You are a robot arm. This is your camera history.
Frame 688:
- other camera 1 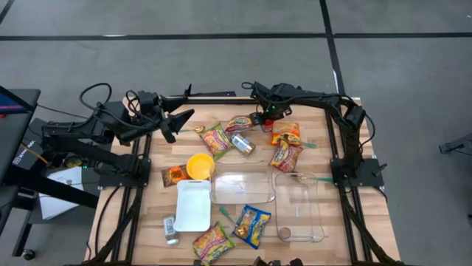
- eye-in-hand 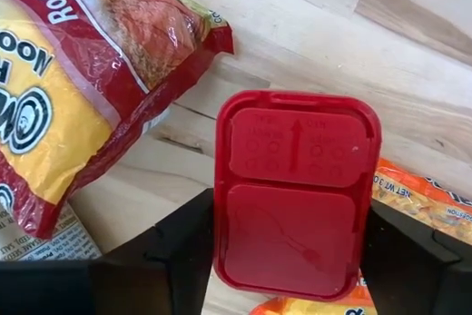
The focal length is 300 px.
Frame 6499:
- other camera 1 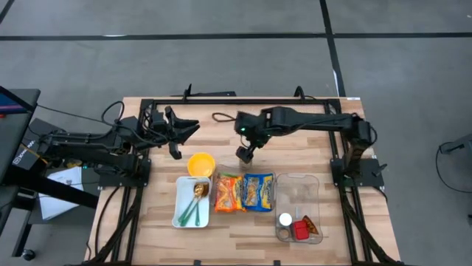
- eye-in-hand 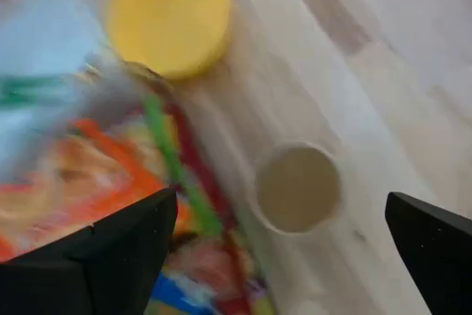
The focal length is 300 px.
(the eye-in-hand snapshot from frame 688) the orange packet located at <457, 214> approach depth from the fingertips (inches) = 1.3
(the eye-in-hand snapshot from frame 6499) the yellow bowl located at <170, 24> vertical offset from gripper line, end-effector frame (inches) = up 2.8
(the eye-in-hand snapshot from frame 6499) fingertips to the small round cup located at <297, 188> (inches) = 2.9
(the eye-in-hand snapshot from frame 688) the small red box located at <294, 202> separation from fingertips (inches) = 0.9
